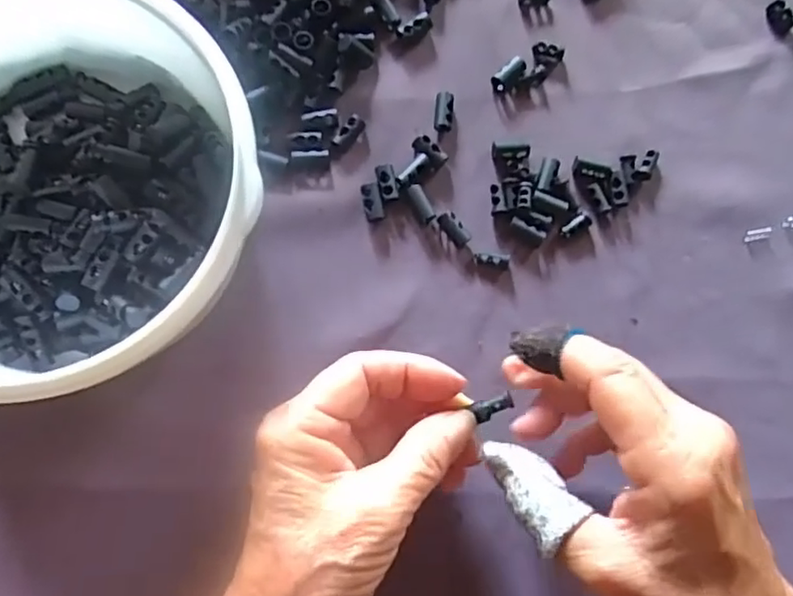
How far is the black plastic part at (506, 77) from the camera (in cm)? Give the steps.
Endpoints: (493, 91), (526, 63)
Physical span: about 2.2 cm
Span in the image = sqrt((526 - 493)^2 + (91 - 63)^2) = 43 px
Focal length: about 640 px
Depth = focal length * physical span / span in the image = 640 * 2.2 / 43 = 32.7 cm
